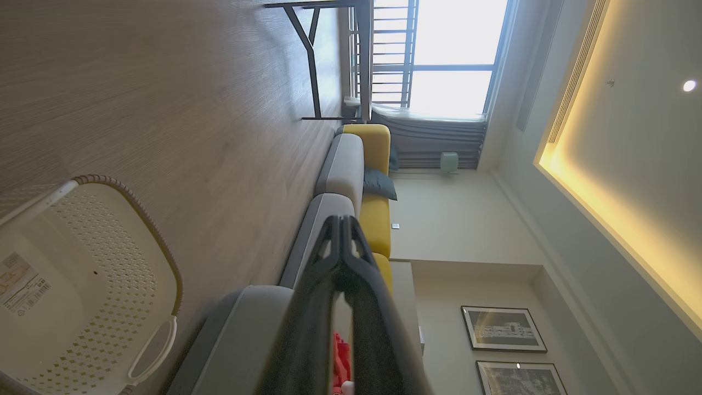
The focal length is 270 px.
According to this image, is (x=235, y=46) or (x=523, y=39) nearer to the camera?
(x=235, y=46)

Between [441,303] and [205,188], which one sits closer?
[205,188]

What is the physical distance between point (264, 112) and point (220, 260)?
2.136 ft

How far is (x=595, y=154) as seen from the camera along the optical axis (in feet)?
7.315

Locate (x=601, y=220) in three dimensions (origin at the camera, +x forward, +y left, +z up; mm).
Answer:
(2100, -2059, -259)

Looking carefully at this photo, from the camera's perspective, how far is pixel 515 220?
3090 mm

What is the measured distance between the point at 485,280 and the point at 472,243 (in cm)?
38.9

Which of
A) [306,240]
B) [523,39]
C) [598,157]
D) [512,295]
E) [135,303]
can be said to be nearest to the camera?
[135,303]

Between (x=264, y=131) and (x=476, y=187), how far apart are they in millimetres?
3275

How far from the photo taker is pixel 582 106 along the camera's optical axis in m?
2.404

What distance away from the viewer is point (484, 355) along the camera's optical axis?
220.8 cm

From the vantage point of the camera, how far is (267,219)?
1.234 meters

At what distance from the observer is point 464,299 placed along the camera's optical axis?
103.22 inches

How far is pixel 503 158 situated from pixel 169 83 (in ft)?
13.368

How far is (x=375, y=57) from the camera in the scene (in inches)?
140.94

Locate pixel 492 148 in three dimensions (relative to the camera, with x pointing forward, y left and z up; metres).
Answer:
(3.787, -2.048, 0.563)

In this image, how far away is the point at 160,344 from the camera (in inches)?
16.80

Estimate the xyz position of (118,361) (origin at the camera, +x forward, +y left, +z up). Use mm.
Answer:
(393, 351, -265)

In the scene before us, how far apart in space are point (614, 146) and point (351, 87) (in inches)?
112.01

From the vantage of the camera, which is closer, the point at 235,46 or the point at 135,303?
the point at 135,303

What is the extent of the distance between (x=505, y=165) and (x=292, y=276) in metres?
3.523

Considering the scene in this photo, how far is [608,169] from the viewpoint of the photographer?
2.095 metres

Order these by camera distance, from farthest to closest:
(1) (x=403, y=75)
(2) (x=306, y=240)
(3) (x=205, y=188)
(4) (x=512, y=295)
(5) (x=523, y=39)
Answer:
(1) (x=403, y=75)
(5) (x=523, y=39)
(4) (x=512, y=295)
(2) (x=306, y=240)
(3) (x=205, y=188)
